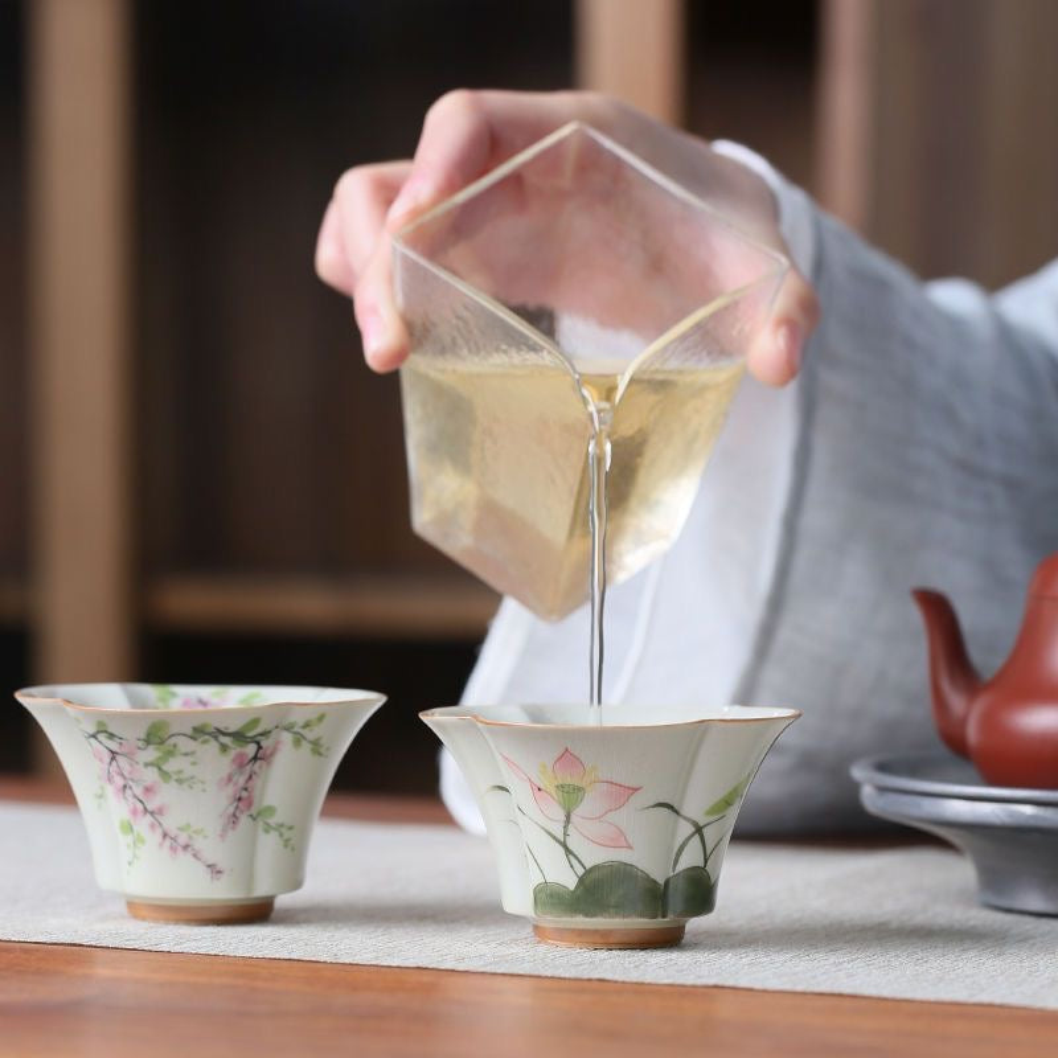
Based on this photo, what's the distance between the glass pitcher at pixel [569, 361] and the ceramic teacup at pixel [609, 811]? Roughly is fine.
11cm.
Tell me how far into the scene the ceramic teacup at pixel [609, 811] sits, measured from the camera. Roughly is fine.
53cm.
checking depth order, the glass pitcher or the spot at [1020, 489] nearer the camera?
The glass pitcher.
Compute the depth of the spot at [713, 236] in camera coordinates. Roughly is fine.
64cm.
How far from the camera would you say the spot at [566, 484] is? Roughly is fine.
62cm.
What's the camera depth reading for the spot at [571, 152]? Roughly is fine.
65cm.
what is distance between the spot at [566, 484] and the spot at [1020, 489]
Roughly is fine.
20cm.
